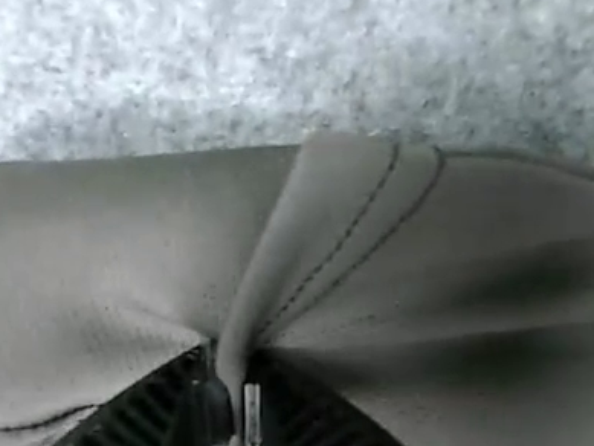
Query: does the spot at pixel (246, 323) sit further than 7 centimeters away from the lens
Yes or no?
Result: Yes
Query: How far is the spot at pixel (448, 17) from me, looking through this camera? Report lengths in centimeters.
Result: Somewhere near 14.1 centimeters.
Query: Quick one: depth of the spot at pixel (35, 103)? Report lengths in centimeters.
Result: About 14.5 centimeters.
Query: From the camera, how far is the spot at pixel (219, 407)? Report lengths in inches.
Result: Looks like 5.0 inches.
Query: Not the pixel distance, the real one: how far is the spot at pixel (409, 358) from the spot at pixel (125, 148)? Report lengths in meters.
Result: Roughly 0.078 meters in a straight line.
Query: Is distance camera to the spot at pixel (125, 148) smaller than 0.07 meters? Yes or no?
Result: No
